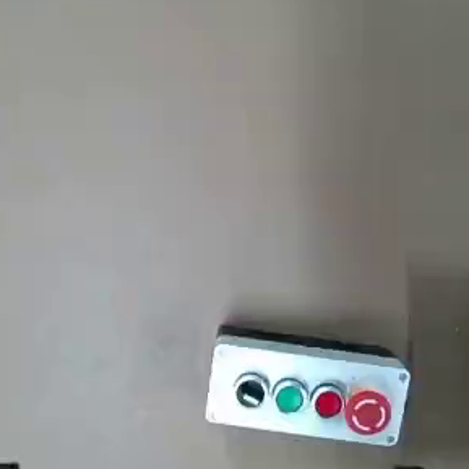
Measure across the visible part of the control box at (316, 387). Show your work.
True size ≈ 16.9 cm
Edge pixels: (212, 373), (406, 400)
Size in pixels = √((406 − 212)² + (400 − 373)²) = 196 px
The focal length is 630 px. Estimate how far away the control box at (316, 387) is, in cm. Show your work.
Distance from the camera = focal length × true size ÷ size in pixels = 630 × 16.9 ÷ 196 = 54.3 cm
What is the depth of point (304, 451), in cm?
62.3
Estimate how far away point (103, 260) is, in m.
0.591
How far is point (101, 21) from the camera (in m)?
0.556
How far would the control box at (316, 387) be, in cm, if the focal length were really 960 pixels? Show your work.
Distance from the camera = focal length × true size ÷ size in pixels = 960 × 16.9 ÷ 196 = 82.8 cm
